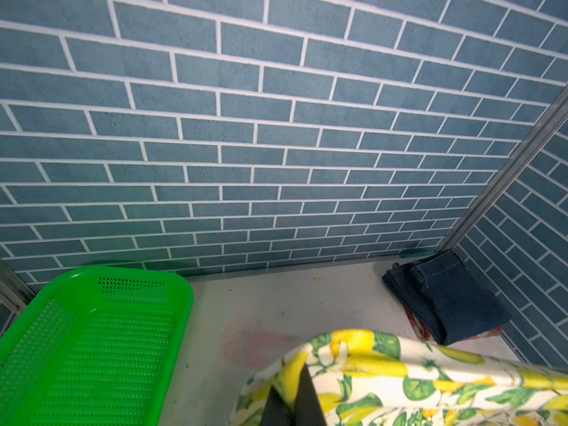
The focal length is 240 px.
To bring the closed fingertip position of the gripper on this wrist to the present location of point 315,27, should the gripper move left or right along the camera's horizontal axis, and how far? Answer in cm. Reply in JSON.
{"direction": "right", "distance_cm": 4.5}

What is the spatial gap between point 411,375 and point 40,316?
584 mm

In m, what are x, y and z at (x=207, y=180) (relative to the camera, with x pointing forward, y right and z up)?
(0.477, -0.148, 0.057)

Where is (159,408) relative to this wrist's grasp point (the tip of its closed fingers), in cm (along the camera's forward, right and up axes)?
(24.7, -18.5, -21.1)

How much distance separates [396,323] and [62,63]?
784 mm

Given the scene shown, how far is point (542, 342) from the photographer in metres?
0.583

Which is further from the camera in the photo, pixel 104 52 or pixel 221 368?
pixel 221 368

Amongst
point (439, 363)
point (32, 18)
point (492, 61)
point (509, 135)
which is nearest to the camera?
point (439, 363)

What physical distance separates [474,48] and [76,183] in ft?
2.394

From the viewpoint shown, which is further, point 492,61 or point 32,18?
point 492,61

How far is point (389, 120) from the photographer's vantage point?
488 millimetres

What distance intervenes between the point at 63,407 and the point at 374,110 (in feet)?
2.424

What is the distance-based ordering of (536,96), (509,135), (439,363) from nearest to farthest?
(439,363), (536,96), (509,135)

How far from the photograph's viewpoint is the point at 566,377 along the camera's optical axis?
0.161 metres

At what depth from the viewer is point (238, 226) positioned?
0.570 metres

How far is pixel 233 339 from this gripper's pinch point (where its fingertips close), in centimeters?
48.5

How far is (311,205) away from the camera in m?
0.580

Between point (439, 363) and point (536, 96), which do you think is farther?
point (536, 96)

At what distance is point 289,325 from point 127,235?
0.405 meters

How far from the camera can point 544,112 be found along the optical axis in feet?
1.872

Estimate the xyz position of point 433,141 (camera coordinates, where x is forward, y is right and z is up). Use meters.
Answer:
(0.547, 0.344, 0.149)

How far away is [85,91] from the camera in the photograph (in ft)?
1.153

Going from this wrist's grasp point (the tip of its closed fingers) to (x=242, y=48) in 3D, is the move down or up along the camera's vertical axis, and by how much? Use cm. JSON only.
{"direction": "up", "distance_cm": 27.7}

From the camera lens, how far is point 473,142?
57.9 centimetres

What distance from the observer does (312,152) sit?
1.609 feet

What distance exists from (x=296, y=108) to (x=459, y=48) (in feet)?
0.996

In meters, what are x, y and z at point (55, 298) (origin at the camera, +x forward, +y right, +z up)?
(0.443, -0.423, -0.148)
